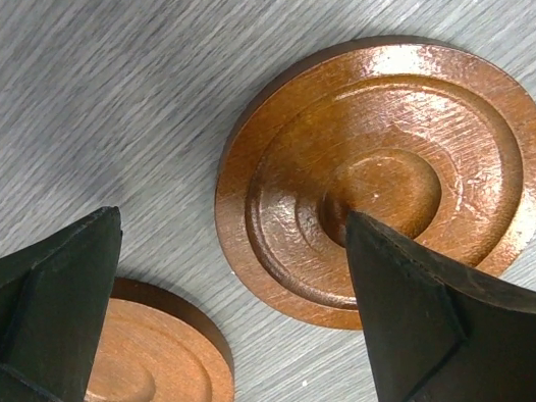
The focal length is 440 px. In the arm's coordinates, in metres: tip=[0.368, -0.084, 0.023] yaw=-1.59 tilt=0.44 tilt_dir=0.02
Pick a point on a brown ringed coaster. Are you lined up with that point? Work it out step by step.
Brown ringed coaster: pixel (162, 365)
Spot straight below the gripper: (231, 217)
Error right in the picture: about -0.030 m
Error up in the picture: about -0.075 m
Picture right, in the arm's axes = (cos(yaw), sin(yaw)) = (cos(-1.59), sin(-1.59)) = (-0.019, -1.000)
Picture up, in the arm's axes = (-sin(yaw), cos(yaw)) = (1.000, -0.019)
Move = error right * picture right + error up * picture up = -0.030 * (-0.019, -1.000) + (-0.075) * (1.000, -0.019) = (-0.074, 0.031) m
Goal = tip + move = (0.368, -0.084) + (-0.074, 0.031) = (0.294, -0.053) m
Length of the move = sqrt((-0.074)^2 + 0.031^2) = 0.080 m
Lined up (within 0.02 m)? 0.080 >= 0.02, so no
